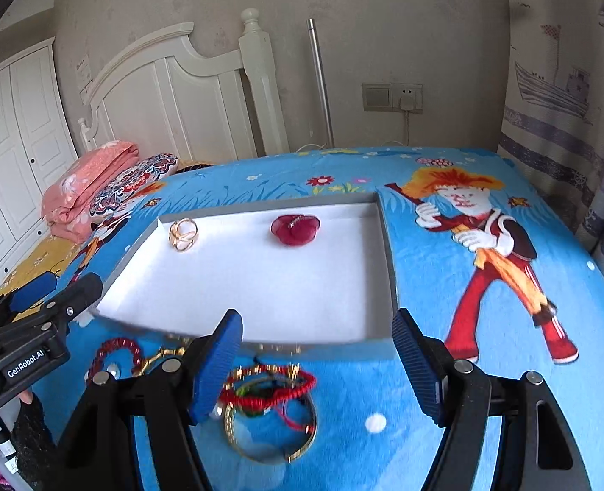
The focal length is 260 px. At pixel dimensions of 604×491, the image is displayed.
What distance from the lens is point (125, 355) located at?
0.188m

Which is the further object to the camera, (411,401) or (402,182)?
(402,182)

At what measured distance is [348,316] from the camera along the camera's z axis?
0.186 meters

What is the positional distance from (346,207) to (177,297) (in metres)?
0.197

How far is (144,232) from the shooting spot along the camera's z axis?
0.294m

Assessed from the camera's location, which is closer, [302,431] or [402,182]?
[302,431]

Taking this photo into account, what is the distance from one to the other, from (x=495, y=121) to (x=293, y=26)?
644 millimetres

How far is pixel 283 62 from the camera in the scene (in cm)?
66.1

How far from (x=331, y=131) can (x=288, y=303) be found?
2.013ft

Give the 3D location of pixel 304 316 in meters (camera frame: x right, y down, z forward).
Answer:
(0.001, 0.054, 0.195)

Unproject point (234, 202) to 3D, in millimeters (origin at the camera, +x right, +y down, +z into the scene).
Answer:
(-100, -64, 374)

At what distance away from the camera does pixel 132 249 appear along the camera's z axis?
27.3cm

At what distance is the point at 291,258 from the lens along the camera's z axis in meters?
0.248

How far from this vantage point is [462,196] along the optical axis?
285mm

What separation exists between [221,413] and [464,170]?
433 mm

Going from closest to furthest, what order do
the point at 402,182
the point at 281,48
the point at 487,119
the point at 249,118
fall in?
1. the point at 402,182
2. the point at 487,119
3. the point at 281,48
4. the point at 249,118

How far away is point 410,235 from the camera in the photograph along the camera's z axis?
9.70 inches

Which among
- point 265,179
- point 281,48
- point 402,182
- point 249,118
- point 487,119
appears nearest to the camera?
point 402,182

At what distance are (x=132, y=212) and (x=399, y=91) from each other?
2.363 ft

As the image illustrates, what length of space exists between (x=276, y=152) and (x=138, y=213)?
1.656 ft

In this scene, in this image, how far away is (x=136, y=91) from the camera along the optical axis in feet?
2.783

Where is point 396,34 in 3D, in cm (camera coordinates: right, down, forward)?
(24.3, -56.6, 49.5)

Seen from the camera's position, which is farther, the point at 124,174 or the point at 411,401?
the point at 124,174
